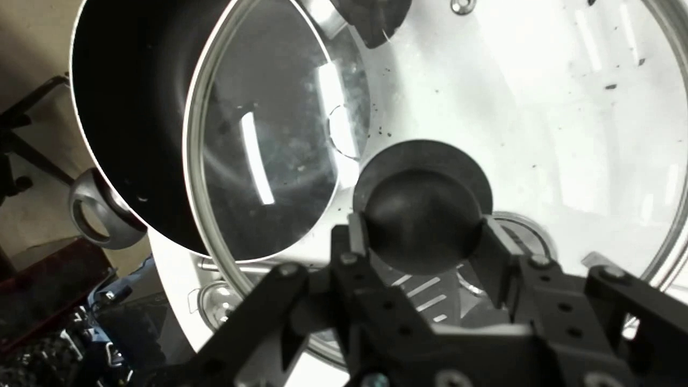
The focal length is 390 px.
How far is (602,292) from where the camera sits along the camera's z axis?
0.379 feet

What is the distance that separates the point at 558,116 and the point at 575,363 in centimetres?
30.1

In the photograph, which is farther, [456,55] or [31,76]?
[31,76]

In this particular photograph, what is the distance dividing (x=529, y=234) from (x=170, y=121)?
0.40 meters

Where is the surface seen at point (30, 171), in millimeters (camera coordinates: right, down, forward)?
(-1387, -98, 1747)

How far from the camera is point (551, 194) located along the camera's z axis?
35.5 centimetres

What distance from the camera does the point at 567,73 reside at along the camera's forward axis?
0.31 meters

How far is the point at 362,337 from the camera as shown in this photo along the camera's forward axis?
10.0 centimetres

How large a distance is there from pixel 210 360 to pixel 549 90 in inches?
13.02

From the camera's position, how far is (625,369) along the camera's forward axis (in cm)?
7.5

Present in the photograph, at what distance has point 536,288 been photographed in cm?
10.6

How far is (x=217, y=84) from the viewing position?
0.750ft

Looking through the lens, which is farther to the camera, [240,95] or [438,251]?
[240,95]

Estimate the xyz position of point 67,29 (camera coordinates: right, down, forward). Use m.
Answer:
(-0.953, -0.568, 1.361)

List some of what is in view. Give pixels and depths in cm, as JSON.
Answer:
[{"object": "pot", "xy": [140, 107], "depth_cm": 41.8}, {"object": "lid", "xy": [537, 107], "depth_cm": 33.0}]

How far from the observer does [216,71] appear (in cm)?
22.3

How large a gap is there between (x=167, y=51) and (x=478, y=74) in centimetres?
31.6

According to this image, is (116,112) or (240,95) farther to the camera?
(116,112)
